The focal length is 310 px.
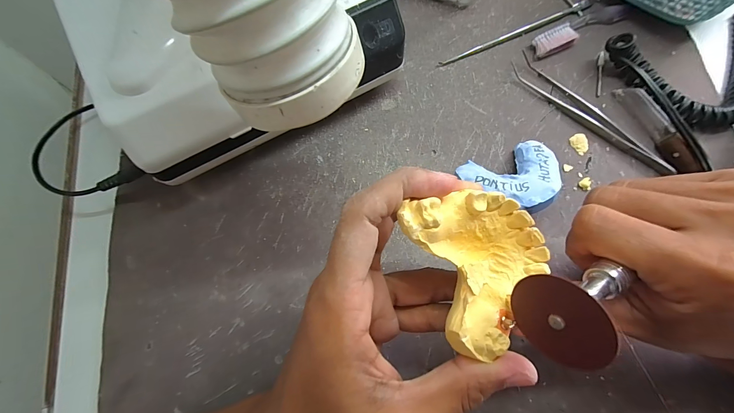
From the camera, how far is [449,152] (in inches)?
9.53

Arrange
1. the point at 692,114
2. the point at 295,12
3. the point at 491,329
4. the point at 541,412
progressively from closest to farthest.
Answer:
1. the point at 295,12
2. the point at 491,329
3. the point at 541,412
4. the point at 692,114

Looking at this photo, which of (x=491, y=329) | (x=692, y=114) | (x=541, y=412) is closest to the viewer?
(x=491, y=329)

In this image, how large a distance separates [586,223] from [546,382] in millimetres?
125

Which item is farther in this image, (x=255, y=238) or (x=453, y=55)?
(x=453, y=55)

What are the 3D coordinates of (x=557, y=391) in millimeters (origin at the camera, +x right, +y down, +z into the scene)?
(122, 118, 198)

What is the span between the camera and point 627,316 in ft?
0.447

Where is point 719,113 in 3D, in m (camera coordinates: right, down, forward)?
(0.267, -0.070, 0.233)

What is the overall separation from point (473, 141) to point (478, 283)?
0.152m

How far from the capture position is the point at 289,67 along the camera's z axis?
0.109m

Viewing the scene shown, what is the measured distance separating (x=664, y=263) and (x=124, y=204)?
31.1cm

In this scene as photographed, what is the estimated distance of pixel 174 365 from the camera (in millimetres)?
200

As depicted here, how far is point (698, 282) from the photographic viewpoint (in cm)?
11.0

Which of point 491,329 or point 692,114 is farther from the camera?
point 692,114

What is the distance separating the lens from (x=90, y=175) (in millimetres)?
245

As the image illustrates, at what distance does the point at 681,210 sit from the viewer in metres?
0.124

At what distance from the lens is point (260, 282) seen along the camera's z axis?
0.704ft

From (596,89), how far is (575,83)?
0.017 metres

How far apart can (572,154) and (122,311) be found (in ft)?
1.137

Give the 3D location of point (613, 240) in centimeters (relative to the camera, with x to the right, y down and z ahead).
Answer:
(10.1, 1.4, 12.6)

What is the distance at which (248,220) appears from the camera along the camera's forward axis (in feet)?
0.743

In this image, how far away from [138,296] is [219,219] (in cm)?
7.3

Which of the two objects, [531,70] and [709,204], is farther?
[531,70]
